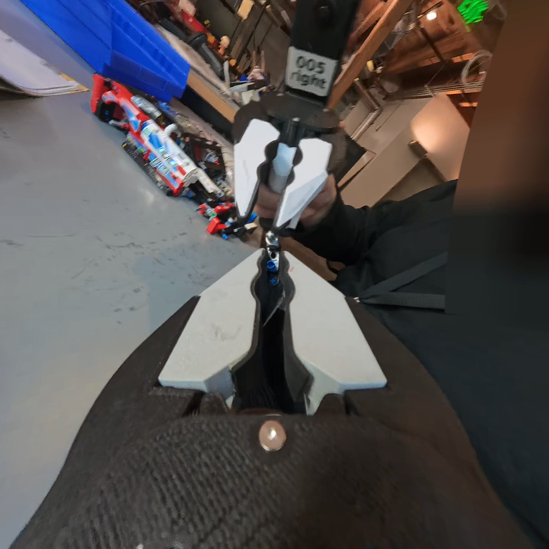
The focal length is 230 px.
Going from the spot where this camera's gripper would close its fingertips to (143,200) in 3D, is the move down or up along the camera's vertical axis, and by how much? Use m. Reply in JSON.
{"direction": "up", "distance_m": 0.073}

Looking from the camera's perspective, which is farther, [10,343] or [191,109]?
[191,109]

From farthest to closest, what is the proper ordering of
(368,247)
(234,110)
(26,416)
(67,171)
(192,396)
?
(234,110) → (368,247) → (67,171) → (26,416) → (192,396)

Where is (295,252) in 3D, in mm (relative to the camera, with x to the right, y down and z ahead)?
(49, -50, 530)

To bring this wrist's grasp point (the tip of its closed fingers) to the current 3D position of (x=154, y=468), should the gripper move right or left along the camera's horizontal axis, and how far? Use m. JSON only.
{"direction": "left", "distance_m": 0.023}

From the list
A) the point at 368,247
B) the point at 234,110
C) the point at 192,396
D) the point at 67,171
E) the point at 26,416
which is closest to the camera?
the point at 192,396

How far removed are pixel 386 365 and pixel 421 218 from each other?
358mm

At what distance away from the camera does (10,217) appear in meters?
0.165

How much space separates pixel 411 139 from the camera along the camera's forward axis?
4.682 m

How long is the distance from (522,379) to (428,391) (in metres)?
0.211

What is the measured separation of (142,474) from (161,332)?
0.042 m

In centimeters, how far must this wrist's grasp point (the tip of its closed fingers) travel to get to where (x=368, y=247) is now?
34.9

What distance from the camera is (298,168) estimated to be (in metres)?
0.162

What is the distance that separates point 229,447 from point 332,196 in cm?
25.9

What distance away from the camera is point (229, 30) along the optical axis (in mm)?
4746

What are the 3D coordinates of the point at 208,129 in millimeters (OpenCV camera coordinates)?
(-192, -420, 668)

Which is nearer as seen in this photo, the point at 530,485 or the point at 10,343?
the point at 10,343

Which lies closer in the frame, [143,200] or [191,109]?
[143,200]

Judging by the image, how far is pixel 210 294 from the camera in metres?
0.096

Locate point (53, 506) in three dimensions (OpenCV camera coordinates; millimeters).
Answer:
(-42, 44, 43)

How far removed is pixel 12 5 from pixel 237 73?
4.626 metres

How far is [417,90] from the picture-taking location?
4589 mm

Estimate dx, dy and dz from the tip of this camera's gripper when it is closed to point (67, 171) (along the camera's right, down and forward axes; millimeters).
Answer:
(-204, -87, 75)

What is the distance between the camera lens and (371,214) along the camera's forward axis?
0.452 meters

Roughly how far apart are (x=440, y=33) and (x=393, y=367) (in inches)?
229.02

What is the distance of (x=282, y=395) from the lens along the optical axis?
217 millimetres

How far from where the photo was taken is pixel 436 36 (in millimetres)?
3717
